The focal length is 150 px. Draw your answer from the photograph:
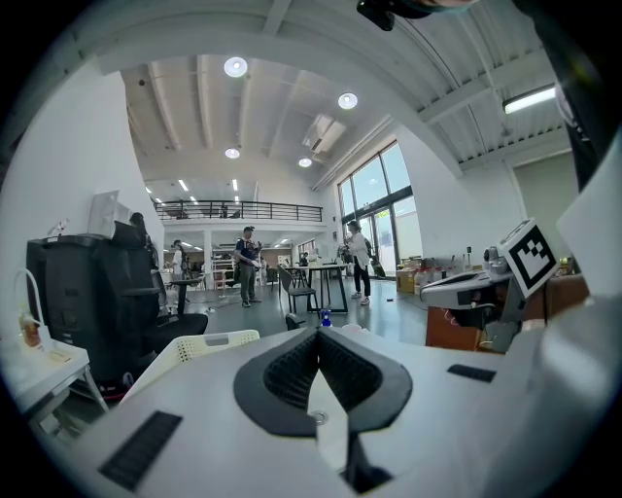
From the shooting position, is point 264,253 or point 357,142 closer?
point 357,142

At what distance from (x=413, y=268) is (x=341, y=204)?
412.8 centimetres

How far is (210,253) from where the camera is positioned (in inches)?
191.38

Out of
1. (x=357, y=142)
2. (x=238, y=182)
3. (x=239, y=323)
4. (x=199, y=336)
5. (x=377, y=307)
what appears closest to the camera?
(x=199, y=336)

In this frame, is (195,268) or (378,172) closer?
(378,172)

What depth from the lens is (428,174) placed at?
2.726m

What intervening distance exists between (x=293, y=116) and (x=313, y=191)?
11.118 feet

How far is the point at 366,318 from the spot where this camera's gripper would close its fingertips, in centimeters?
205.7

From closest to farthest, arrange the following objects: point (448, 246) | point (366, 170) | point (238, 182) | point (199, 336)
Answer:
point (199, 336) < point (448, 246) < point (366, 170) < point (238, 182)

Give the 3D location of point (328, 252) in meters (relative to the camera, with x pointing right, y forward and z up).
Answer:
(0.705, 6.457, 0.013)

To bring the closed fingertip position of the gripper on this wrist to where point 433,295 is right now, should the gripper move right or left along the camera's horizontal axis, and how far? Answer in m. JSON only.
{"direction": "right", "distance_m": 0.163}

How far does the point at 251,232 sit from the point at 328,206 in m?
4.285

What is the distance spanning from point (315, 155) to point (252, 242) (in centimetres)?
458.0

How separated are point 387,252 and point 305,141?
4758 mm

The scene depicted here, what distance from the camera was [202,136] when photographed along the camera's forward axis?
411.5 centimetres

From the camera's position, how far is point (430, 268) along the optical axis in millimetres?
2596

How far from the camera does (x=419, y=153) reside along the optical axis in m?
2.799

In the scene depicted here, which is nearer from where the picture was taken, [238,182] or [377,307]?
[377,307]

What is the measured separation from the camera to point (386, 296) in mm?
2773

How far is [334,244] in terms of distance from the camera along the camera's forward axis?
6082 millimetres

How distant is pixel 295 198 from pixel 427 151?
525.6cm

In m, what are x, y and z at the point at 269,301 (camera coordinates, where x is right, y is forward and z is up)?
(-0.968, 3.124, -1.082)

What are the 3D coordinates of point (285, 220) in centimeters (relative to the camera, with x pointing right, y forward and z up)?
(-117.1, 604.2, 136.8)

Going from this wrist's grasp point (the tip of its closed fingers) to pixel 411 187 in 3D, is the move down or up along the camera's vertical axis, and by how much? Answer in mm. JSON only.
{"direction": "up", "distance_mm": 1739}

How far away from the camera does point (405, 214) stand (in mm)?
3767

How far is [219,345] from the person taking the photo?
1.130 feet

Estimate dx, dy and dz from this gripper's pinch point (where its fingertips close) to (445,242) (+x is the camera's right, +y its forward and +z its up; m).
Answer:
(2.880, 2.448, 0.274)
